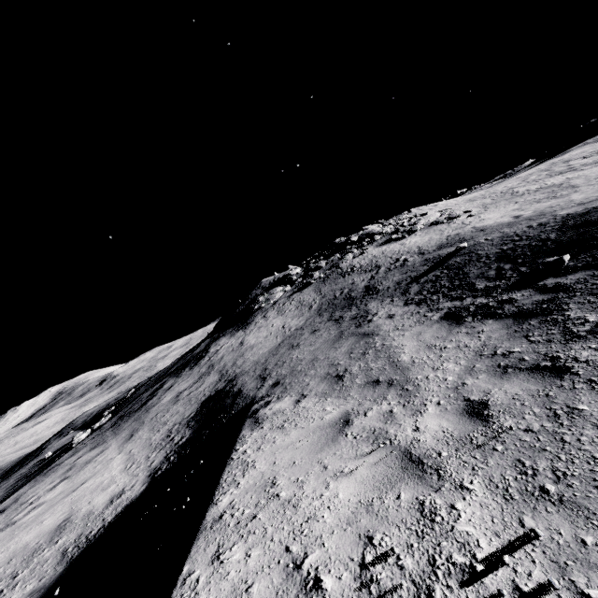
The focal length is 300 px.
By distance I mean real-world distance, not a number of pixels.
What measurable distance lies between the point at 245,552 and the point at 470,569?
6.12 feet

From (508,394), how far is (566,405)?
65 cm

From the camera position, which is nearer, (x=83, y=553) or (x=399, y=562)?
(x=399, y=562)

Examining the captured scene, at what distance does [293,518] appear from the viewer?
2.95m

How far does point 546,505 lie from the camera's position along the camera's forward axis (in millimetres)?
2191

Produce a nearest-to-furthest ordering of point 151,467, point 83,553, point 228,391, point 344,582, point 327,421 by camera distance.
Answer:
point 344,582, point 327,421, point 83,553, point 151,467, point 228,391

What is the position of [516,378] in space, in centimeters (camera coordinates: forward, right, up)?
(388, 282, -104)

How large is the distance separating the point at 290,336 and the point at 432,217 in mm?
16050

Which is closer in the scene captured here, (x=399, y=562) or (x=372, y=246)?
(x=399, y=562)

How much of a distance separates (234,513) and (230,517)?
0.06 m

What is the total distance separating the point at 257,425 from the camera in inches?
246

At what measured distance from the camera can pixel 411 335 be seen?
7137 millimetres

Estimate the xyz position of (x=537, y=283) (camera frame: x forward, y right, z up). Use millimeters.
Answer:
(6859, 5477, 354)

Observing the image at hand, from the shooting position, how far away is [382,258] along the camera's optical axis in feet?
63.3

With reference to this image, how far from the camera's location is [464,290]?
8.79m

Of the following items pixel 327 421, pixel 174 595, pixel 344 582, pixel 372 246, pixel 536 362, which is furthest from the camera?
pixel 372 246

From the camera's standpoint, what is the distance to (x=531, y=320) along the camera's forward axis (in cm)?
527

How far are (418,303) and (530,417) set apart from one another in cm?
666

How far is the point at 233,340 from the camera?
60.8 ft

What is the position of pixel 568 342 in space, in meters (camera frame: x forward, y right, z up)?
(4.06, 3.66, -0.59)

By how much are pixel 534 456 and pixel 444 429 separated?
1.03 meters

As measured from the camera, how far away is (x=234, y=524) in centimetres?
319
